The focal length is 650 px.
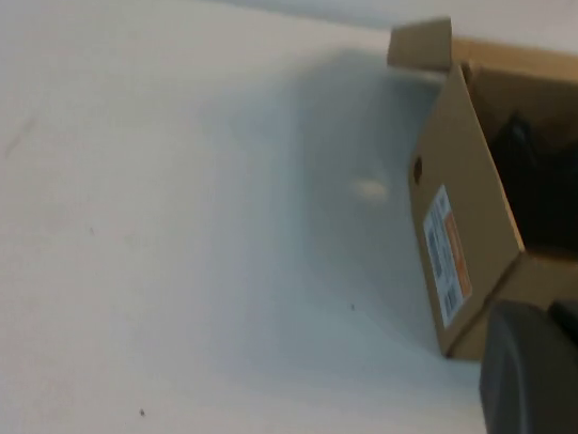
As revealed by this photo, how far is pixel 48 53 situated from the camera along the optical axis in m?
0.639

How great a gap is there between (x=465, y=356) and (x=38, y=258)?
31.2 centimetres

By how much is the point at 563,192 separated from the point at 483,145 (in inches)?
5.45

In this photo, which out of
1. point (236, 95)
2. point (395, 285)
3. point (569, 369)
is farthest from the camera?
point (236, 95)

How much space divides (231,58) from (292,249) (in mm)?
271

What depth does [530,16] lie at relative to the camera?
2.543 feet

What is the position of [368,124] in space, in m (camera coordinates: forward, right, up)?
(0.654, 0.080, 0.094)

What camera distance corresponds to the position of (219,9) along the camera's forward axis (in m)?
0.758

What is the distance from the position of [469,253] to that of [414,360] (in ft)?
0.286

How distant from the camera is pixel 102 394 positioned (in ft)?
1.322

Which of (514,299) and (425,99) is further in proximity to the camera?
(425,99)

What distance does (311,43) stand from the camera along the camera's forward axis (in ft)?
2.437

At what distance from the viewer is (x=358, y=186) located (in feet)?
1.914

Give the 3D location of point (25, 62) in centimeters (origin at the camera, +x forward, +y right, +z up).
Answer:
(62.3, -25.0, 14.7)

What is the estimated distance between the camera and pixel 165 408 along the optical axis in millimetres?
404

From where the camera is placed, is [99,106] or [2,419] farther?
[99,106]

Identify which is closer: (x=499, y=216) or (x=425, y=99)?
(x=499, y=216)

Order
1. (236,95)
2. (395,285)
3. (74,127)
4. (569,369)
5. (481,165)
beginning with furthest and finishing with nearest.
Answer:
(236,95) > (74,127) > (395,285) > (481,165) > (569,369)

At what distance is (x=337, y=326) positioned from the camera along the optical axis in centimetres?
47.0

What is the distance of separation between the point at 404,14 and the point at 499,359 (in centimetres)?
73.1

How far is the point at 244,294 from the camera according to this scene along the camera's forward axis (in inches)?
18.71

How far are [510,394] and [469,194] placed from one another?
0.364 m

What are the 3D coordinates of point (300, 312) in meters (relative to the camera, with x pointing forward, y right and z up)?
(0.472, 0.009, -0.070)
